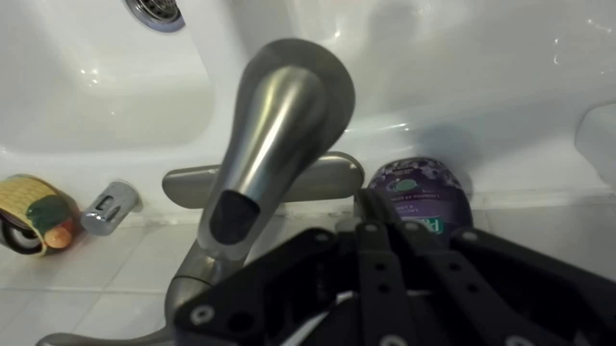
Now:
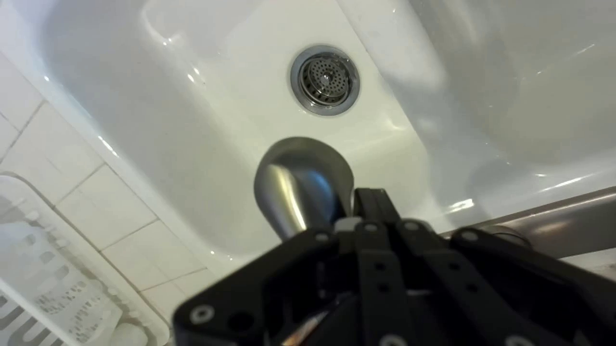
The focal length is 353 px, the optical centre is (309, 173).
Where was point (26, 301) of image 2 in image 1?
out of view
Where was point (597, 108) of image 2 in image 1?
[354, 89]
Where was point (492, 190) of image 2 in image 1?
hidden
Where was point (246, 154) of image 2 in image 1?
[60, 47]
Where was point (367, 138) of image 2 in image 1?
[194, 66]
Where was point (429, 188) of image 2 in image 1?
[210, 123]
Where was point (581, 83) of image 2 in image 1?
[360, 66]
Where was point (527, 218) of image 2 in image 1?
hidden
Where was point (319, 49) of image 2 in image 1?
out of view
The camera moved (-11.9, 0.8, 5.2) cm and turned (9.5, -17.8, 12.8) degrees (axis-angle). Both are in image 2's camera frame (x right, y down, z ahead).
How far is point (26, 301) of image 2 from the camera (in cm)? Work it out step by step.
In image 1: out of view, so can't triangulate
Depth by eye ≈ 60.9 cm
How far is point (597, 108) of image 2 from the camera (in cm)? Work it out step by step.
In image 1: (354, 89)
Lens distortion: small
Without the rotation = (354, 89) rotated by (-9.5, 17.8, -12.8) degrees = (455, 124)
Disparity in x = 455 - 597 = -142 px
Pixels from centre = 455 - 309 = 146 px
Depth = (focal length * move right - pixels from centre * move ahead) / disparity = (353 * (-11.9) - 146 * 5.2) / (-142) = (-4200.7 - 759.2) / (-142) = -4959.9 / (-142) = 34.9 cm
